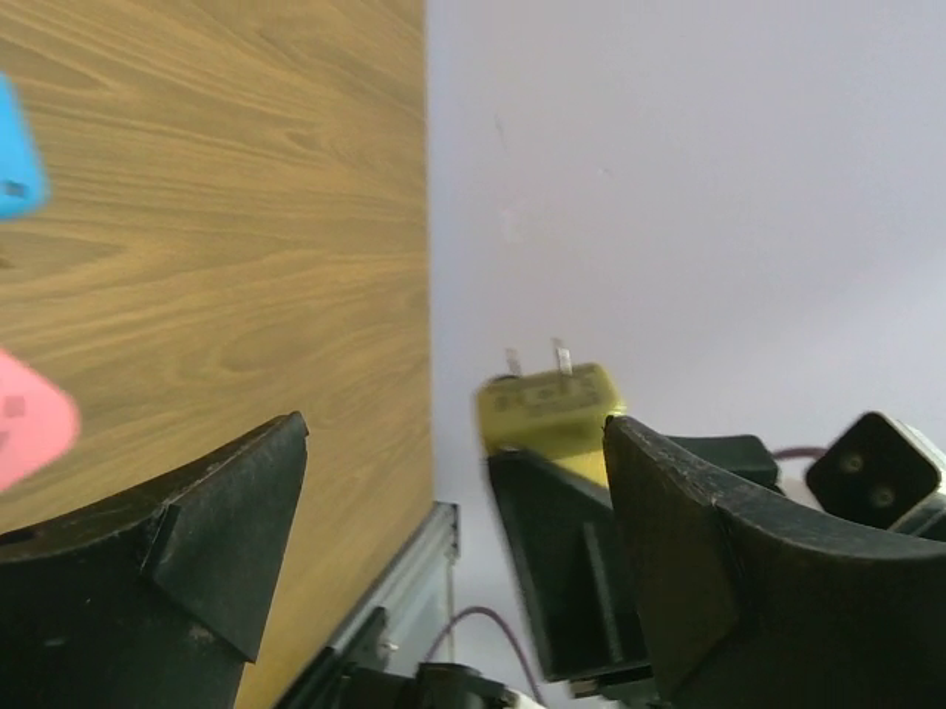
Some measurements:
1. To keep a tool well away from the pink triangular socket at (37, 412), on which side of the plug at (550, 412) should it wait, right or left in the image?
right
2. Because of the pink triangular socket at (37, 412), which side of the frame is the safe lane, left or right?
right
